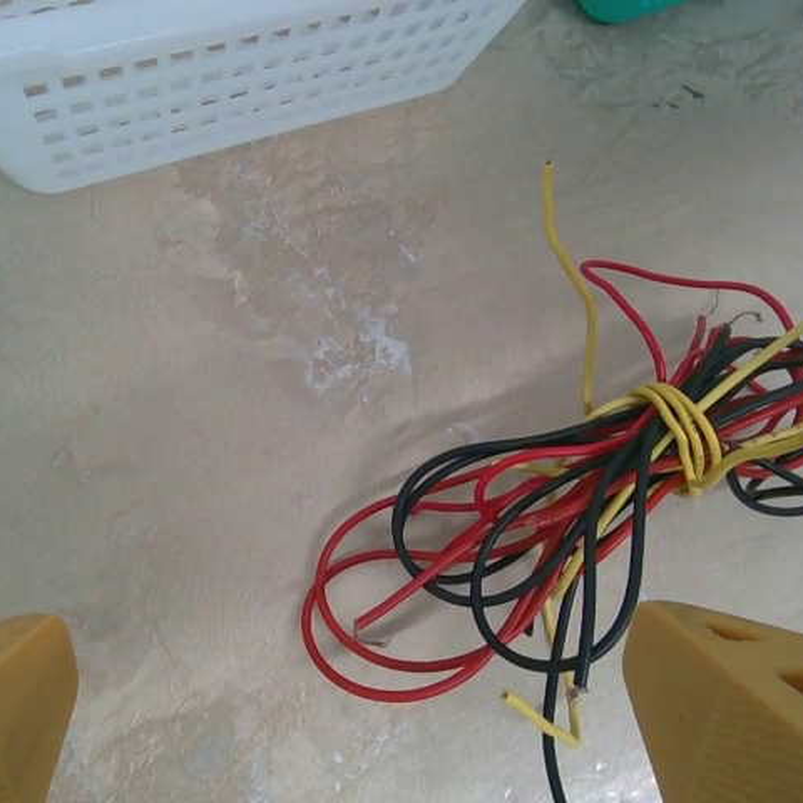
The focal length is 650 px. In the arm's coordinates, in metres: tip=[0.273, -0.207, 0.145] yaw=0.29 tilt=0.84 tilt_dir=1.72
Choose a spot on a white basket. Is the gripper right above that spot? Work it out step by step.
White basket: at (94, 91)
Where the gripper would land: (281, 643)
Error right in the picture ~ -0.066 m
Error up in the picture ~ 0.148 m
Picture right, in the arm's axes = (cos(yaw), sin(yaw)) = (cos(0.29), sin(0.29)) = (0.958, 0.286)
Picture up, in the arm's axes = (-sin(yaw), cos(yaw)) = (-0.286, 0.958)
Move = error right * picture right + error up * picture up = -0.066 * (0.958, 0.286) + 0.148 * (-0.286, 0.958) = (-0.106, 0.123) m
Target = tip + move = (0.273, -0.207) + (-0.106, 0.123) = (0.167, -0.084) m
Distance to move = sqrt((-0.106)**2 + 0.123**2) = 0.162 m
Lined up (within 0.02 m)? 0.162 >= 0.02, so no
